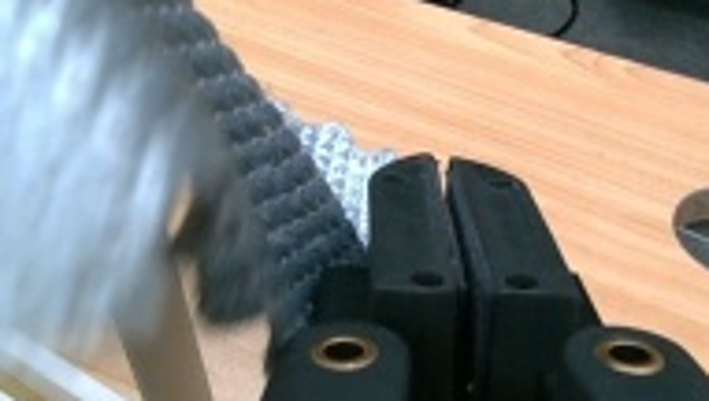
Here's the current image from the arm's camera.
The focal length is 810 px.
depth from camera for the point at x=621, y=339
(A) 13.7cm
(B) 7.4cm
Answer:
(B)
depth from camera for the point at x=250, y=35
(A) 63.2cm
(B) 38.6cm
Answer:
(B)
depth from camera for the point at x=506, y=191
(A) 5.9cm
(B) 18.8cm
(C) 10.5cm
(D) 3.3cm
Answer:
(C)
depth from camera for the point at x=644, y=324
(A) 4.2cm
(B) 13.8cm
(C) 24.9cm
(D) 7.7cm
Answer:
(C)
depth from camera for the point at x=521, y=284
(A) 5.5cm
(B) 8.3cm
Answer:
(B)
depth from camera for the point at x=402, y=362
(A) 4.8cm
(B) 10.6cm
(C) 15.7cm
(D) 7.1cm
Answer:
(D)
